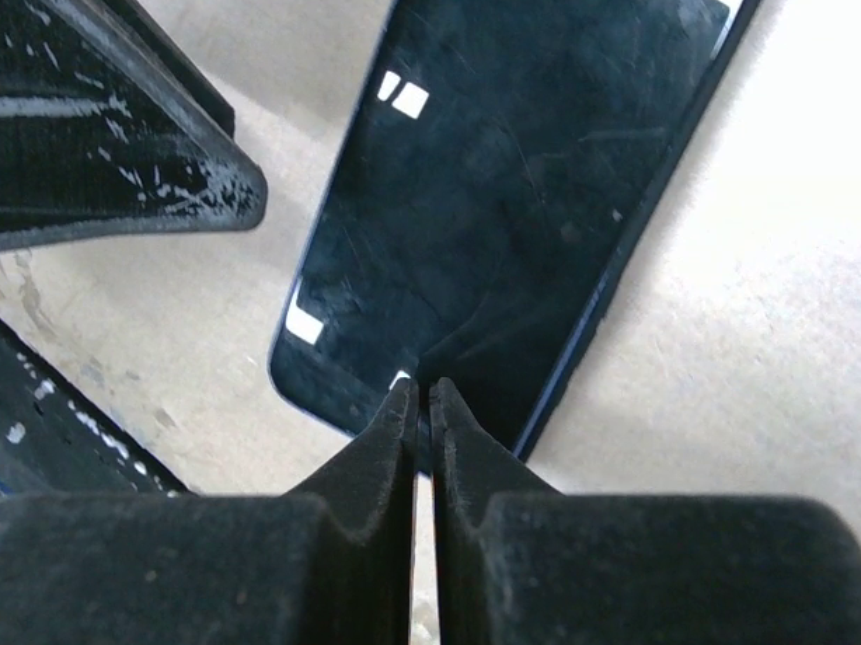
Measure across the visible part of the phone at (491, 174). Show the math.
Physical span: about 7.4 cm
Opposite edges: (358, 108), (633, 246)
Span in pixels = sqrt((633 - 358)^2 + (246 - 108)^2) = 308 px
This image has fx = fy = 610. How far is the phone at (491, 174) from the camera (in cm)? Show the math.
Distance from the camera = focal length * physical span / span in pixels = 610 * 7.4 / 308 = 14.7 cm
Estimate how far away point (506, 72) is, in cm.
13.8
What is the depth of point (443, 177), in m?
0.147
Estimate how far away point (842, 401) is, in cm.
13.8
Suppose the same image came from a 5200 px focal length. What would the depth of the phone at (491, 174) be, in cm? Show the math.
Distance from the camera = focal length * physical span / span in pixels = 5200 * 7.4 / 308 = 124.9 cm
